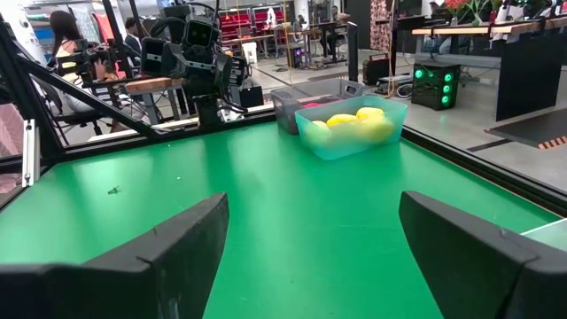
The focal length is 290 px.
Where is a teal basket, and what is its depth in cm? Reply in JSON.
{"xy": [349, 137], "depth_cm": 53.5}
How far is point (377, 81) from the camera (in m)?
4.75
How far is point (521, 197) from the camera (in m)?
0.36
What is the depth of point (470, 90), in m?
3.43
